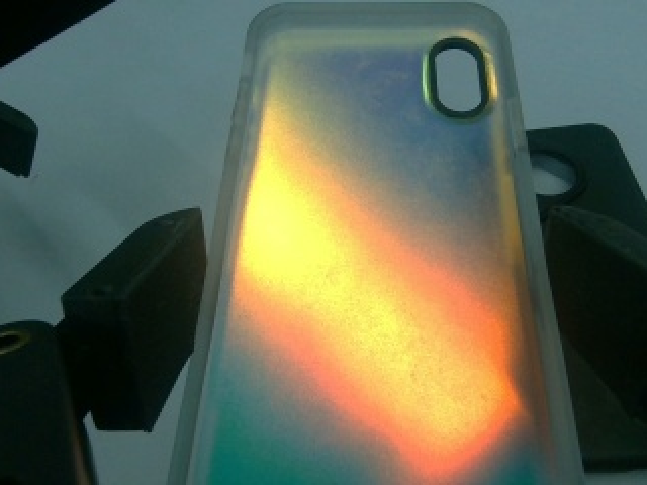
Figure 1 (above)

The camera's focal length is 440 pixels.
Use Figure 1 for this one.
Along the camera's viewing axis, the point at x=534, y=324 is 3 inches out.
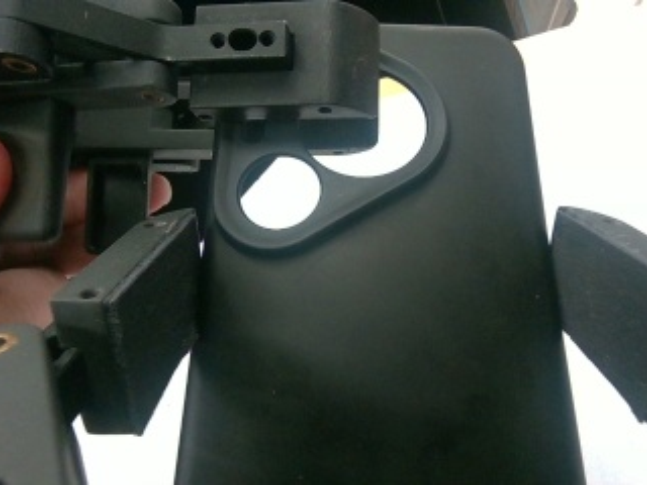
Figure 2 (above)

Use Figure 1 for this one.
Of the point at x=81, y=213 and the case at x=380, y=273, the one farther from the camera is the point at x=81, y=213.
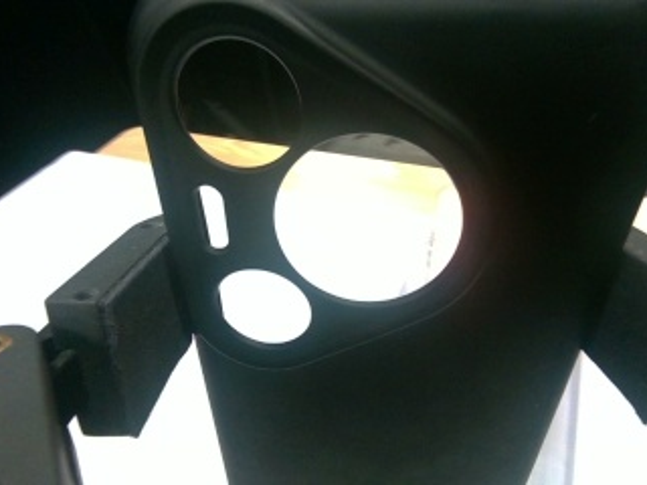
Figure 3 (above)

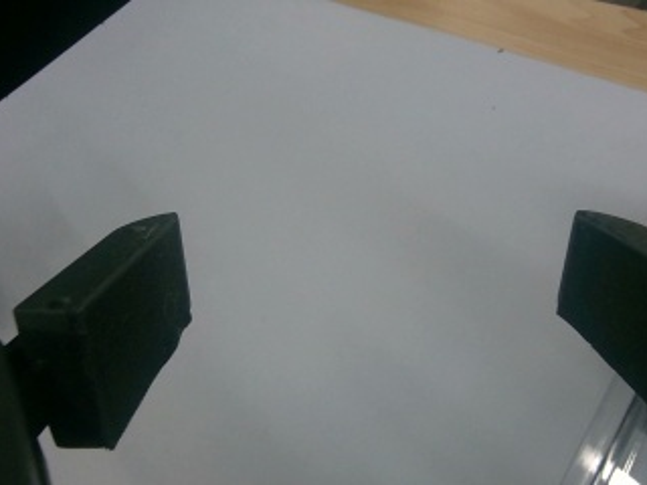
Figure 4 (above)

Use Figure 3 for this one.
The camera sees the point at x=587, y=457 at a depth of 9 inches.
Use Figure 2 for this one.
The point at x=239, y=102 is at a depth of 4 inches.
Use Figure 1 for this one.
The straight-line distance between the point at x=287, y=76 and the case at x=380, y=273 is 2 inches.
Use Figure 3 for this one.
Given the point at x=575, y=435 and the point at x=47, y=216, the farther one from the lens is the point at x=47, y=216.
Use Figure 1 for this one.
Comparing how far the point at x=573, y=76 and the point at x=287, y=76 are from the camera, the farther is the point at x=573, y=76.
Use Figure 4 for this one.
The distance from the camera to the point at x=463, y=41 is 13 inches.
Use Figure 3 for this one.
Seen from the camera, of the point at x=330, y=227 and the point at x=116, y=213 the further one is the point at x=116, y=213.
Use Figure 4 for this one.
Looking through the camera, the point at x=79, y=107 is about 16 inches away.
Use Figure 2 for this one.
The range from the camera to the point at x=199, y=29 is 4 inches.
